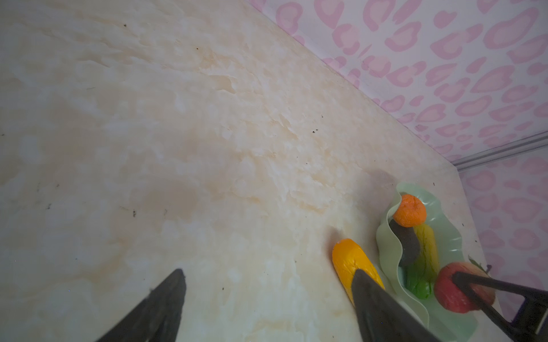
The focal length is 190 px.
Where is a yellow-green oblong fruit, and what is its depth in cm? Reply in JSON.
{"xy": [423, 271], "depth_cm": 32.1}
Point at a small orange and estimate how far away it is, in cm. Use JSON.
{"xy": [410, 215], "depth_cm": 31.3}
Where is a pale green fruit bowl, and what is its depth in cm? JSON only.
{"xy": [451, 327], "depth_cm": 29.0}
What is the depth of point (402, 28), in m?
0.418
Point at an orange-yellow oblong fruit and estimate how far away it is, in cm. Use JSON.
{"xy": [351, 259], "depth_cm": 25.4}
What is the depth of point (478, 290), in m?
0.241
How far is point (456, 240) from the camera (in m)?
0.368
